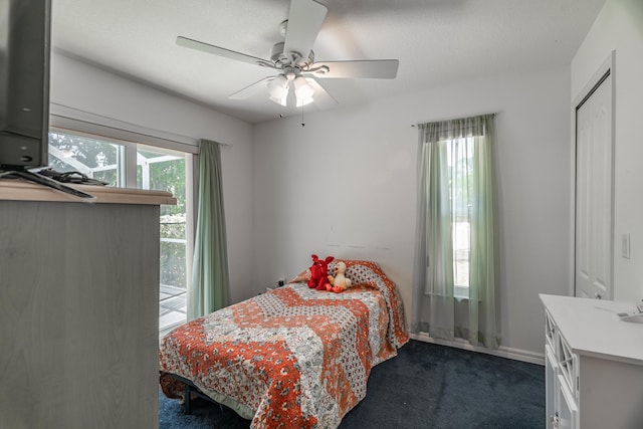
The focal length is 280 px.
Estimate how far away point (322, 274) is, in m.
2.99
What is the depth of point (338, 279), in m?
2.88
